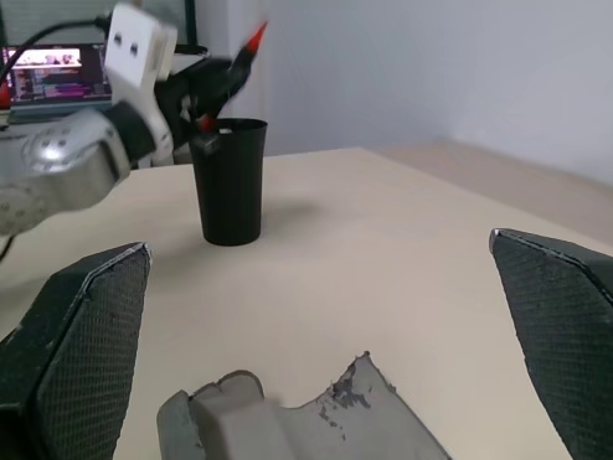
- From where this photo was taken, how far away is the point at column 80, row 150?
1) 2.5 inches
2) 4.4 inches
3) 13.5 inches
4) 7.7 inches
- 3
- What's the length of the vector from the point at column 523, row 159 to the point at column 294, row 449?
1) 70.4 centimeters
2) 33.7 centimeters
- 1
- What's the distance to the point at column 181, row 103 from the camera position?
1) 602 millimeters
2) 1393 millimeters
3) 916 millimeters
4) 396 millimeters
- 4
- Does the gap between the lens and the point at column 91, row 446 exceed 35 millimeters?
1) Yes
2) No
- 1
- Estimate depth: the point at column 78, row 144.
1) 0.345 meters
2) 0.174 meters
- 1
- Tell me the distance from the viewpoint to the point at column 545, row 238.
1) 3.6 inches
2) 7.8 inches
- 1
